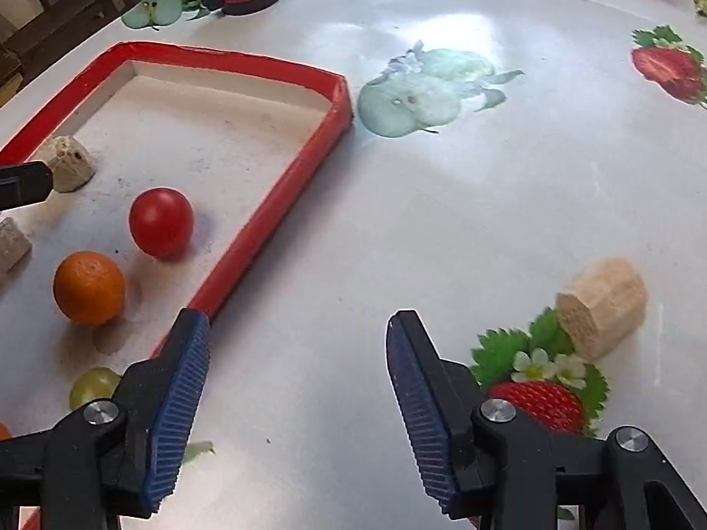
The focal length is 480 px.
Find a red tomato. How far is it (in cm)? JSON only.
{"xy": [160, 216], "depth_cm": 21.3}
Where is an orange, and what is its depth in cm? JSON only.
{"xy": [88, 286], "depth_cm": 19.5}
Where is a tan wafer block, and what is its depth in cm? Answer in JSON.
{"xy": [601, 306], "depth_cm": 13.9}
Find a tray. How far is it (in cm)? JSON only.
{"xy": [233, 129], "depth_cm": 27.7}
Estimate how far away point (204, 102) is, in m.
0.303
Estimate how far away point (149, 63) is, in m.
0.332
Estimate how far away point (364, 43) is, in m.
0.309
